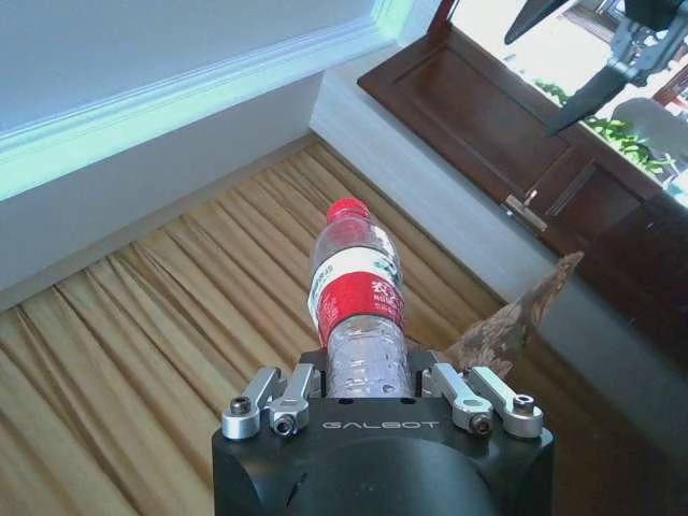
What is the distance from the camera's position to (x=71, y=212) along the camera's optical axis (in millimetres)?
1821

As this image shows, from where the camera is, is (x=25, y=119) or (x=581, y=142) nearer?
(x=25, y=119)

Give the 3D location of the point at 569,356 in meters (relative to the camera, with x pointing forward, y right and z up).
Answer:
(2.396, 1.268, -0.526)

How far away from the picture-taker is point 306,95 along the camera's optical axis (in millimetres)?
2519

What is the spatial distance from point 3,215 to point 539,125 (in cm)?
255.6

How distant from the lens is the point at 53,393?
75.95 inches

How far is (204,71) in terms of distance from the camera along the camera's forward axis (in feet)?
6.879

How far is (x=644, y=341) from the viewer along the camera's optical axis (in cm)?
202.8

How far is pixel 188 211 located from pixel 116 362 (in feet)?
3.338

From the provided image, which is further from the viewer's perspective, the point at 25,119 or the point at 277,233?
the point at 277,233

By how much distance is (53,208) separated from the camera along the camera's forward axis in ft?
5.631

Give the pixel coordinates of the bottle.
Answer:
(357, 312)

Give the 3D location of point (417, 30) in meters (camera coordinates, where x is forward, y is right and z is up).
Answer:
(2.744, 0.465, 1.523)

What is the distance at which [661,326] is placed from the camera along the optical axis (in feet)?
6.425

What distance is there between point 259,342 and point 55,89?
58.49 inches

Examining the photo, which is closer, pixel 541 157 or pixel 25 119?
pixel 25 119

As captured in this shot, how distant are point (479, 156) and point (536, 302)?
1129 mm

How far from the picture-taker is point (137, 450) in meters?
1.922
